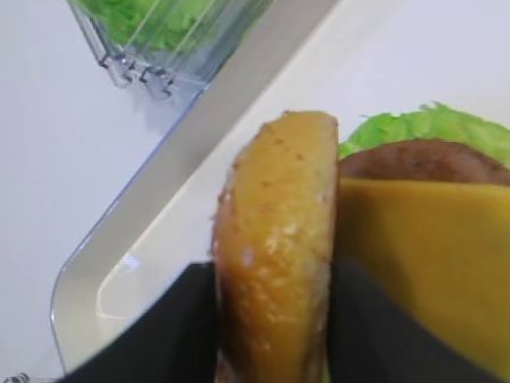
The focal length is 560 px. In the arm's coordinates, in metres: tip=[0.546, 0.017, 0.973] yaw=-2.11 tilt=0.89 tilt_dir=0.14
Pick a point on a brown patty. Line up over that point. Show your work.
Brown patty: at (420, 160)
Spot straight below the gripper: (270, 323)
Offset right in the picture ~ 0.012 m
Offset up in the picture ~ 0.049 m
Picture right, in the arm's axes = (cos(yaw), sin(yaw)) = (cos(-2.11), sin(-2.11)) = (-0.513, -0.858)
Picture up, in the arm's axes = (-sin(yaw), cos(yaw)) = (0.858, -0.513)
Move = offset right * picture right + offset up * picture up = 0.012 * (-0.513, -0.858) + 0.049 * (0.858, -0.513) = (0.036, -0.035) m
New position = tip + move = (0.546, 0.017) + (0.036, -0.035) = (0.582, -0.018) m
Length of the move = sqrt(0.036**2 + (-0.035)**2) = 0.050 m
Already lined up (within 0.02 m)? 0.050 >= 0.02, so no
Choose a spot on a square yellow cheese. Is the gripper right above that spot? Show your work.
Square yellow cheese: at (461, 271)
Spot straight below the gripper: (270, 323)
Offset right in the picture ~ 0.021 m
Offset up in the picture ~ 0.016 m
Picture right, in the arm's axes = (cos(yaw), sin(yaw)) = (cos(-2.11), sin(-2.11)) = (-0.513, -0.858)
Picture up, in the arm's axes = (-sin(yaw), cos(yaw)) = (0.858, -0.513)
Move = offset right * picture right + offset up * picture up = 0.021 * (-0.513, -0.858) + 0.016 * (0.858, -0.513) = (0.003, -0.026) m
New position = tip + move = (0.546, 0.017) + (0.003, -0.026) = (0.549, -0.009) m
Length of the move = sqrt(0.003**2 + (-0.026)**2) = 0.026 m
Lined up (within 0.02 m)? 0.026 >= 0.02, so no
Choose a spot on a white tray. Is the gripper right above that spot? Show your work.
White tray: at (93, 301)
Spot straight below the gripper: (270, 323)
Offset right in the picture ~ -0.226 m
Offset up in the picture ~ 0.025 m
Picture right, in the arm's axes = (cos(yaw), sin(yaw)) = (cos(-2.11), sin(-2.11)) = (-0.513, -0.858)
Picture up, in the arm's axes = (-sin(yaw), cos(yaw)) = (0.858, -0.513)
Move = offset right * picture right + offset up * picture up = -0.226 * (-0.513, -0.858) + 0.025 * (0.858, -0.513) = (0.137, 0.181) m
New position = tip + move = (0.546, 0.017) + (0.137, 0.181) = (0.683, 0.198) m
Length of the move = sqrt(0.137**2 + 0.181**2) = 0.227 m
Lined up (within 0.02 m)? 0.227 >= 0.02, so no
